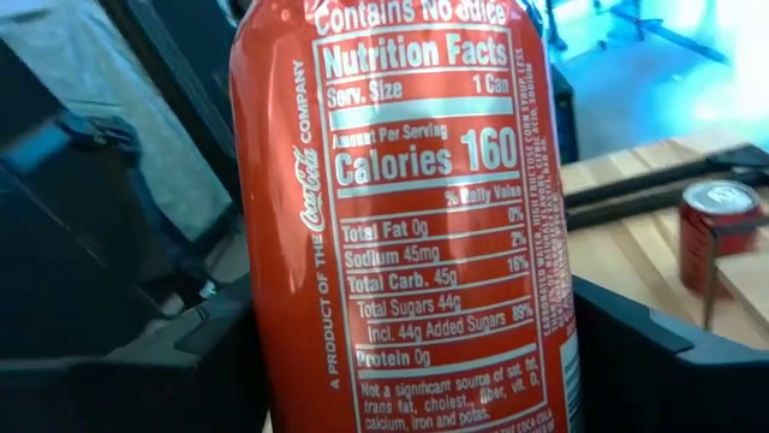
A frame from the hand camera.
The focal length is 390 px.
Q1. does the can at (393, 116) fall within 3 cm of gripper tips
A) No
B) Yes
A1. A) No

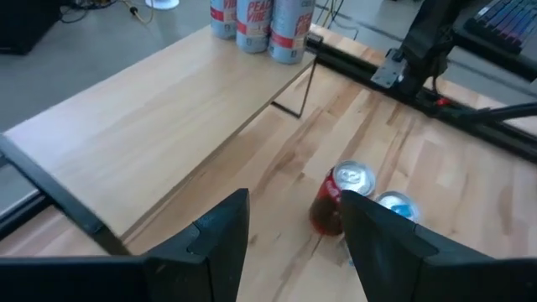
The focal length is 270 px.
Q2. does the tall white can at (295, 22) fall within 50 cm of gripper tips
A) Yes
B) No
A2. A) Yes

